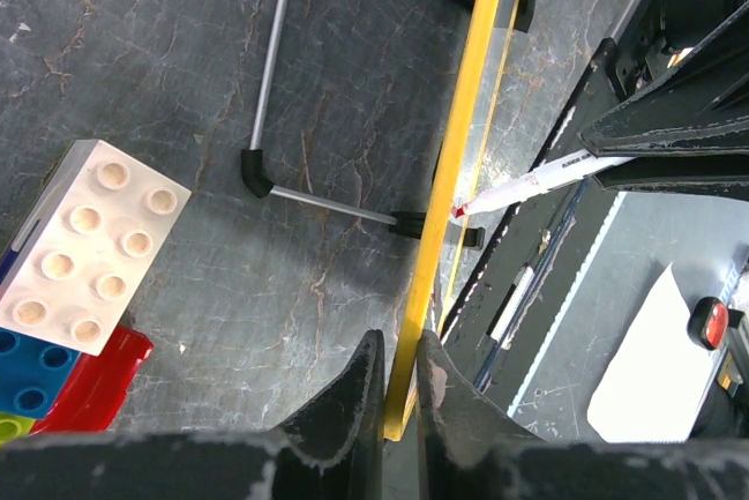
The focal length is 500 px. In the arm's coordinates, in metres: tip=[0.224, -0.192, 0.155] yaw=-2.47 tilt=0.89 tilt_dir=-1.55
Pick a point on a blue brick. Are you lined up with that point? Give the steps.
Blue brick: at (6, 374)
Spot straight below the gripper: (234, 265)
Error right in the picture ≈ -0.098 m
Error up in the picture ≈ -0.015 m
Picture right, in the arm's axes = (cos(yaw), sin(yaw)) = (cos(-2.47), sin(-2.47)) = (-0.783, -0.622)
Picture up, in the arm's axes = (-sin(yaw), cos(yaw)) = (0.622, -0.783)
Move = error right * picture right + error up * picture up = -0.098 * (-0.783, -0.622) + (-0.015) * (0.622, -0.783) = (0.067, 0.073) m
Goal = tip + move = (0.224, -0.192) + (0.067, 0.073) = (0.291, -0.119) m
Length of the move = sqrt(0.067^2 + 0.073^2) = 0.099 m
Lined up (within 0.02 m)? 0.099 >= 0.02, so no
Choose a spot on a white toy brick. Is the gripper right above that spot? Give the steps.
White toy brick: at (109, 207)
Spot straight below the gripper: (234, 265)
Error right in the picture ≈ -0.064 m
Error up in the picture ≈ 0.039 m
Picture right, in the arm's axes = (cos(yaw), sin(yaw)) = (cos(-2.47), sin(-2.47)) = (-0.783, -0.622)
Picture up, in the arm's axes = (-sin(yaw), cos(yaw)) = (0.622, -0.783)
Move = error right * picture right + error up * picture up = -0.064 * (-0.783, -0.622) + 0.039 * (0.622, -0.783) = (0.074, 0.009) m
Goal = tip + move = (0.224, -0.192) + (0.074, 0.009) = (0.298, -0.183) m
Length of the move = sqrt(0.074^2 + 0.009^2) = 0.075 m
Lined up (within 0.02 m)? 0.075 >= 0.02, so no
